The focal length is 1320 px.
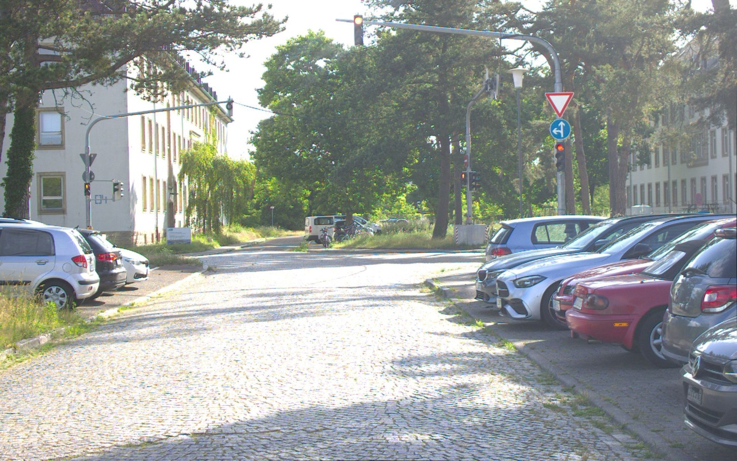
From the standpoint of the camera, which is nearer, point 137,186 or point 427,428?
point 427,428

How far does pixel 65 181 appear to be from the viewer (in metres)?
73.7

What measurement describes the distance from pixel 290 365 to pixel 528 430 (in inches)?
171

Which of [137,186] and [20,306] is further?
[137,186]

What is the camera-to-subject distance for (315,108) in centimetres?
7769

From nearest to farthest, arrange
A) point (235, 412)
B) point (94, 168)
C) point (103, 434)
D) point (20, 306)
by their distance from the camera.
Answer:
point (103, 434), point (235, 412), point (20, 306), point (94, 168)

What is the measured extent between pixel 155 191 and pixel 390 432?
6692 cm

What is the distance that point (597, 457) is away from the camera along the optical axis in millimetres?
8446

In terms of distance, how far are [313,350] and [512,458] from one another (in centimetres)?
682

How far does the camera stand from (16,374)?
45.6ft

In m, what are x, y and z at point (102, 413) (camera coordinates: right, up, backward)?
(-2.11, -1.49, -10.52)

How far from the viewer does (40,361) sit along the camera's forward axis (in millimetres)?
15129

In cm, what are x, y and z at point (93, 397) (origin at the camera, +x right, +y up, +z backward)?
(-235, -148, -1137)

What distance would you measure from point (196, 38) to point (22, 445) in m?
32.7

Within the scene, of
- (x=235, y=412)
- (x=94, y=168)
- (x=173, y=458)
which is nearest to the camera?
(x=173, y=458)

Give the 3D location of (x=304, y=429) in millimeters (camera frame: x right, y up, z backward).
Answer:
(-439, -1452, -9442)

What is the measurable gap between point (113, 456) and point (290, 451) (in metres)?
1.16

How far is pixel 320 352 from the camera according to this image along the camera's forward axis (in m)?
14.7

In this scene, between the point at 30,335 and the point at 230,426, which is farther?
the point at 30,335

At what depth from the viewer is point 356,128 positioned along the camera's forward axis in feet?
253

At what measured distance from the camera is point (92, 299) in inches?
916

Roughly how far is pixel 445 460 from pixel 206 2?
37.8m

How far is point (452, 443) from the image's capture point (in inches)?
352
